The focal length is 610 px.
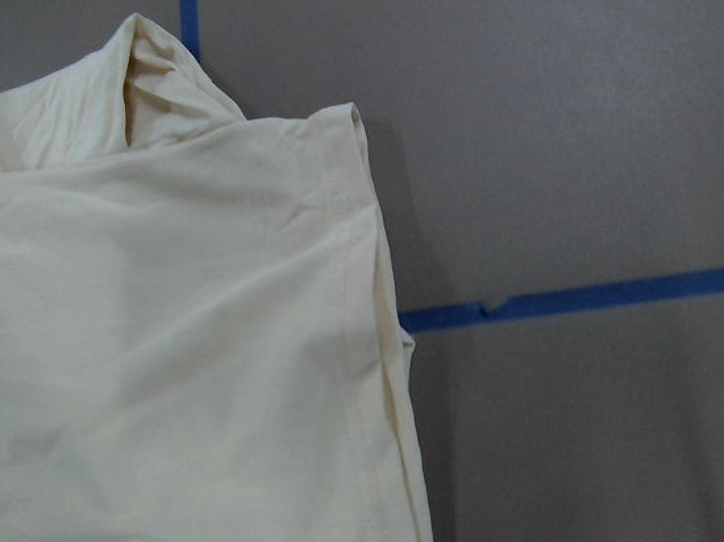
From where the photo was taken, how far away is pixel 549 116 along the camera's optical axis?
27.1 centimetres

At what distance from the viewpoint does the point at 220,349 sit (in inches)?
10.44

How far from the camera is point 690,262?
0.245 meters

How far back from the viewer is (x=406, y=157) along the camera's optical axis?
28.2cm

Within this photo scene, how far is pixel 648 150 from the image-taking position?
0.847 ft

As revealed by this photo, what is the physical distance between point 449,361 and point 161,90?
19.4 cm

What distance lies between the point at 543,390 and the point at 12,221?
0.267 metres

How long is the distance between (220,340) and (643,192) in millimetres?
190

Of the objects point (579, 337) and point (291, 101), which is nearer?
point (579, 337)

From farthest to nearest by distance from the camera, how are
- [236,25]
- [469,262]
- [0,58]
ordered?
[0,58]
[236,25]
[469,262]

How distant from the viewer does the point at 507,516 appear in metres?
0.242

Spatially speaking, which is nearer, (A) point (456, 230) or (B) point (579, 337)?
(B) point (579, 337)

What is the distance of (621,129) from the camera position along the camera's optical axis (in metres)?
0.263

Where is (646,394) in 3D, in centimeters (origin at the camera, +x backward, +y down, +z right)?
(-24.0, 4.8, 11.2)

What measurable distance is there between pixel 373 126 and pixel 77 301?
16.3cm

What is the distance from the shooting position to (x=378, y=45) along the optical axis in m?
0.297

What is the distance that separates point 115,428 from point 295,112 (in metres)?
0.169

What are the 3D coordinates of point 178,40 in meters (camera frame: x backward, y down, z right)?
(-0.324, -0.123, -0.098)

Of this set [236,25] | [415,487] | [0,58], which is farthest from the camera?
[0,58]

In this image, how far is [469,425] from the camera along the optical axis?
0.252 meters

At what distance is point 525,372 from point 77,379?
0.648ft

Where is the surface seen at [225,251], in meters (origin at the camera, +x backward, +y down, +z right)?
(-0.280, -0.009, -0.063)

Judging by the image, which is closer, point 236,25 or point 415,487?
point 415,487
